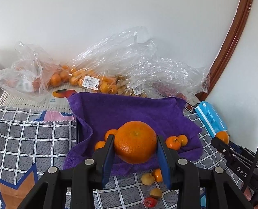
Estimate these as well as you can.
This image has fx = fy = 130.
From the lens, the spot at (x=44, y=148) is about 21 centimetres away.
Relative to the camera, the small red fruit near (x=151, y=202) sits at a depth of 18 centimetres.
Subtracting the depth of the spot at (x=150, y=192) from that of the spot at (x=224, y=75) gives 36 centimetres.
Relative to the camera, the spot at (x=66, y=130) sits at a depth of 26 centimetres.
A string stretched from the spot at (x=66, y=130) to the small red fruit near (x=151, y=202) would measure 23 centimetres.
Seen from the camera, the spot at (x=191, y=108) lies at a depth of 52 centimetres.
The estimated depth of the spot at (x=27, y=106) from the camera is 26 centimetres.
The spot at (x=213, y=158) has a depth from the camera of 31 centimetres.
